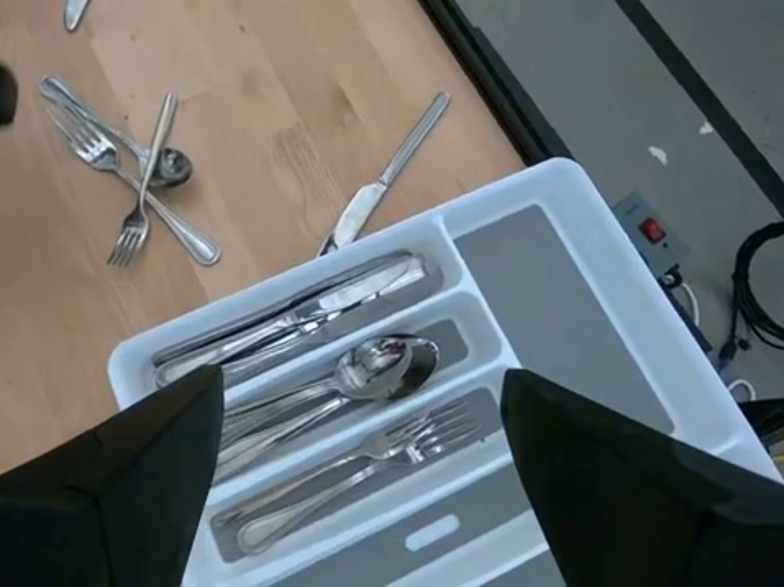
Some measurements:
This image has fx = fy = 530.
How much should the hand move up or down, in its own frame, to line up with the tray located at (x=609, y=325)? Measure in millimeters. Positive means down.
+114
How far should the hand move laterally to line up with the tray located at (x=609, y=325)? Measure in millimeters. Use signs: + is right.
+221
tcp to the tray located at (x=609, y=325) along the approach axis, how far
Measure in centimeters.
28.8
